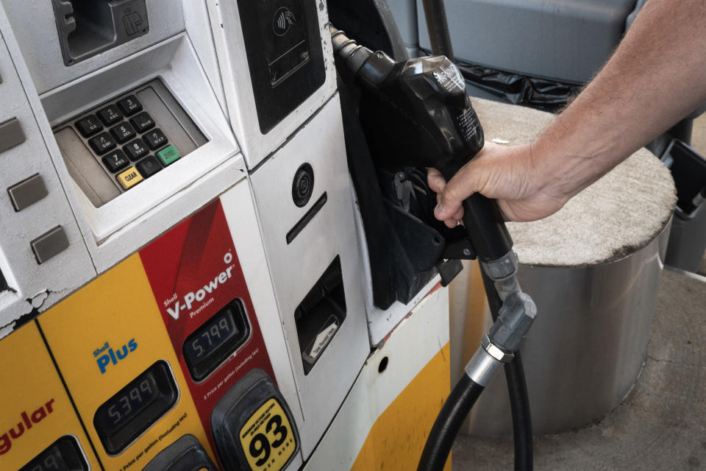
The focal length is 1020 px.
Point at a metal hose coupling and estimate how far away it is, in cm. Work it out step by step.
Position in the image: (504, 324)
Endpoints: (485, 385), (516, 256)
Size in the image = sqrt((516 - 485)**2 + (385 - 256)**2) = 133 px
Actual size ~ 17.3 cm
Distance from the camera = focal length * actual size / size in the image = 1020 * 17.3 / 133 = 132.7 cm
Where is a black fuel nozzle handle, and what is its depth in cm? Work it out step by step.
Position in the image: (424, 127)
Endpoints: (332, 26), (510, 249)
Size in the image = sqrt((510 - 332)**2 + (249 - 26)**2) = 285 px
Actual size ~ 33.5 cm
Distance from the camera = focal length * actual size / size in the image = 1020 * 33.5 / 285 = 119.9 cm
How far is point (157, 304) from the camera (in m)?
0.964
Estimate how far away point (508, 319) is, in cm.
132.1
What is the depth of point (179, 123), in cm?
100.0
